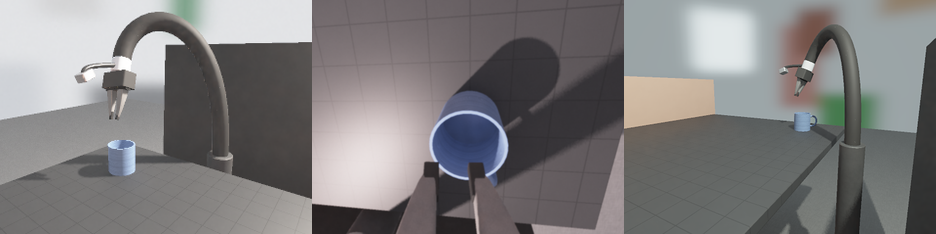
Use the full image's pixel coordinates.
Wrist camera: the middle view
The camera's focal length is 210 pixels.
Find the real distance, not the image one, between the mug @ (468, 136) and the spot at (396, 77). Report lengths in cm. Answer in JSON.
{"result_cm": 13.8}
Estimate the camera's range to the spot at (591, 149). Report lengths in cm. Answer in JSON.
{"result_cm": 32.3}
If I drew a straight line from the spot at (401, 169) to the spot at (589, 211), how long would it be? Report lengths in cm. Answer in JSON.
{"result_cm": 30.7}
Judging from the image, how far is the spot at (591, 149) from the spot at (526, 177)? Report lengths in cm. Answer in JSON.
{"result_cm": 9.8}
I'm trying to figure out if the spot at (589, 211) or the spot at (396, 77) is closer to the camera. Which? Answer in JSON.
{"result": "spot at (396, 77)"}
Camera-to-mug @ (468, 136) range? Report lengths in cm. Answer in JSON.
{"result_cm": 31.8}
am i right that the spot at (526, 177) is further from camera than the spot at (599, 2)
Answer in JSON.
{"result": true}
